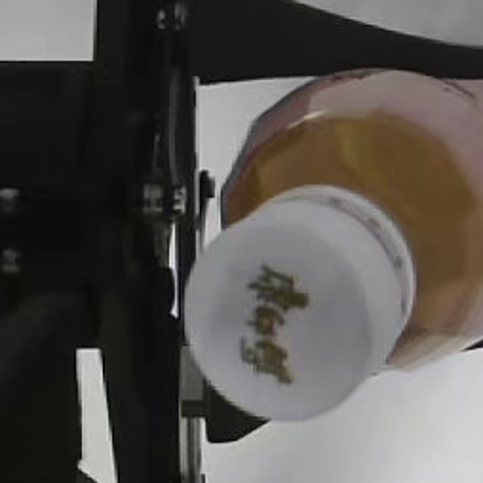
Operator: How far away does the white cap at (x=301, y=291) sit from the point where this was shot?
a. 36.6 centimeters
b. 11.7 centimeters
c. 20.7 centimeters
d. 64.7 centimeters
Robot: b
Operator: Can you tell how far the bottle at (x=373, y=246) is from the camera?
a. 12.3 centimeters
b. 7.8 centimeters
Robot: a
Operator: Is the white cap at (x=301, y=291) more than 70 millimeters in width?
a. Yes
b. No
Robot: b
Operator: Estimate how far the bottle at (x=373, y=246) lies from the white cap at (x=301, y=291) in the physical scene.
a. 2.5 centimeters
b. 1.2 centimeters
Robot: b
